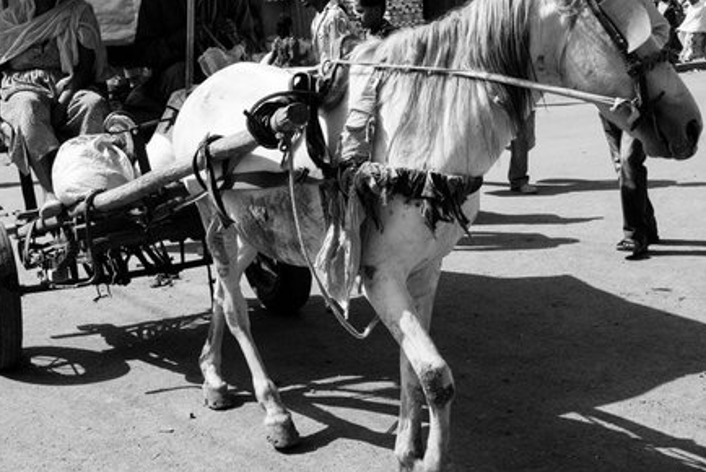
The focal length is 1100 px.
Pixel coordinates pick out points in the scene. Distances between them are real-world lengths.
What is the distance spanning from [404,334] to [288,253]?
101 cm

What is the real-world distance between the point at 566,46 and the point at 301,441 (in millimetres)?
2146

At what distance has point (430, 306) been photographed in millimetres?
4358

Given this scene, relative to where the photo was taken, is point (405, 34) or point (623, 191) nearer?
point (405, 34)

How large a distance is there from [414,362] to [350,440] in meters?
1.17

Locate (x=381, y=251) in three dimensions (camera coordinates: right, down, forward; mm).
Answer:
(103, 55, 4007)

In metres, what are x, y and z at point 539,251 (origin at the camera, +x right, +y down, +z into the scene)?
(1.38, 0.11, 8.19)

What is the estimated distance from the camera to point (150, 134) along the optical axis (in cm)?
632

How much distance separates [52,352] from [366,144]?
324 centimetres

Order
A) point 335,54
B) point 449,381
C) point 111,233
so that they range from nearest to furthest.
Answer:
1. point 449,381
2. point 335,54
3. point 111,233

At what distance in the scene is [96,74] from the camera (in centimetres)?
658

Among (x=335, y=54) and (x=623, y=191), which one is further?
(x=623, y=191)

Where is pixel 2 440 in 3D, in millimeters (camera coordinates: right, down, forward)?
(-1606, 933, 5057)

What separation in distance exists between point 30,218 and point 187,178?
4.67 ft

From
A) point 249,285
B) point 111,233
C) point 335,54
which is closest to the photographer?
point 335,54

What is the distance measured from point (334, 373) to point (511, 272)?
2.24 m

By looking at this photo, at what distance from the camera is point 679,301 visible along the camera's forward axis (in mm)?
6657

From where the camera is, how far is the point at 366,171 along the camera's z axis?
12.7ft

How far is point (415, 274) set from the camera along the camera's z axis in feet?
14.1

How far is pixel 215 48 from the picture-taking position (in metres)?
6.24

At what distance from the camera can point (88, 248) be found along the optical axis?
5491mm

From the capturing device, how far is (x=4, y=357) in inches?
232

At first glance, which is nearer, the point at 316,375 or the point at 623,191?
the point at 316,375
